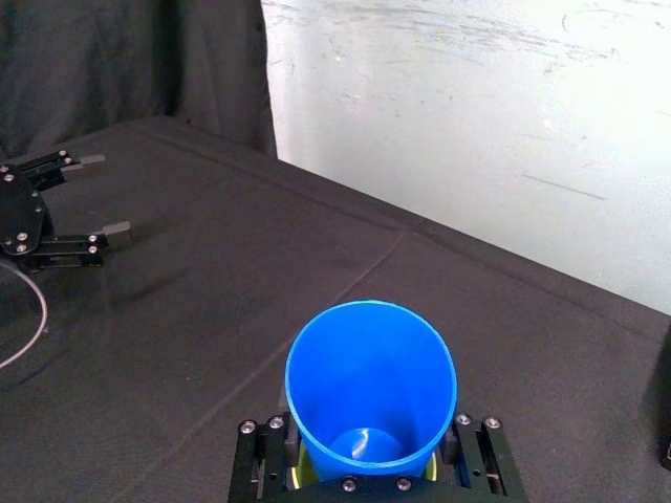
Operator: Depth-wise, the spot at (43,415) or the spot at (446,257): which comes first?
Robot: the spot at (43,415)
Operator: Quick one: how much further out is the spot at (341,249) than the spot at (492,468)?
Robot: 30.4 cm
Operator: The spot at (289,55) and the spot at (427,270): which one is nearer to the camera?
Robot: the spot at (427,270)
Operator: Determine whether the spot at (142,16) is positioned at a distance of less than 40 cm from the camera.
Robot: nope
